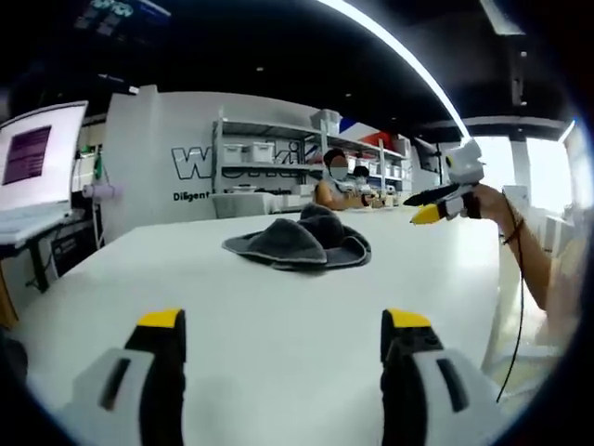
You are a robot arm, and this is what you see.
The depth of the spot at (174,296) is 22 cm.
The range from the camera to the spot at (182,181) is 235 cm.
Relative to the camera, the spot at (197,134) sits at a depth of 236 cm.
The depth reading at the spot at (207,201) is 258 cm.
